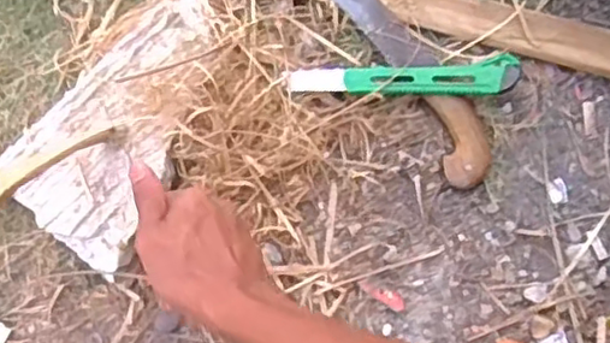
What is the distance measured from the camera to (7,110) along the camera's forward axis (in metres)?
0.64

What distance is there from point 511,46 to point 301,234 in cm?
24.2

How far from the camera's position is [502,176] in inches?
25.87

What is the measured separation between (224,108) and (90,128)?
0.353 ft

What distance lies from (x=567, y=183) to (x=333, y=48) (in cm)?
22.7

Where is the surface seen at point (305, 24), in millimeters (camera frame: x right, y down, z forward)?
(0, -129, 661)

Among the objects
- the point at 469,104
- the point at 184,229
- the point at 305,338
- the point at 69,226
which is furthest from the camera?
the point at 469,104

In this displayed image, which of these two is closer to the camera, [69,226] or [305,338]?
[305,338]

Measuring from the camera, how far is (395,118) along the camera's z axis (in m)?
0.66

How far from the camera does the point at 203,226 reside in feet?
1.59

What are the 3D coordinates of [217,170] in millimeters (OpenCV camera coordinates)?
(-72, -1, 616)

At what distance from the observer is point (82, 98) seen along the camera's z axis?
601 mm

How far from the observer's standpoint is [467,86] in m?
0.63

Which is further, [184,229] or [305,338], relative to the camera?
[184,229]

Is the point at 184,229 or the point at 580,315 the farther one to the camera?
the point at 580,315

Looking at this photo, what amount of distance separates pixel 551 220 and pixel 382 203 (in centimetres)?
14.2

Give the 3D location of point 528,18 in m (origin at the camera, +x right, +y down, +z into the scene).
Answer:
(0.191, -0.131, 0.659)

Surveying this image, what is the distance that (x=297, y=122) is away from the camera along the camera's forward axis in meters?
0.64

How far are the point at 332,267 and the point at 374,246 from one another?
40mm

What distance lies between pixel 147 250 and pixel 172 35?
20.6 cm

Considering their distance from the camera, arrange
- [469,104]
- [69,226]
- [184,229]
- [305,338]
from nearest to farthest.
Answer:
[305,338] < [184,229] < [69,226] < [469,104]

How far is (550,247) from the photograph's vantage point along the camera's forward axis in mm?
652

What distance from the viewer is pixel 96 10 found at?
0.65 meters
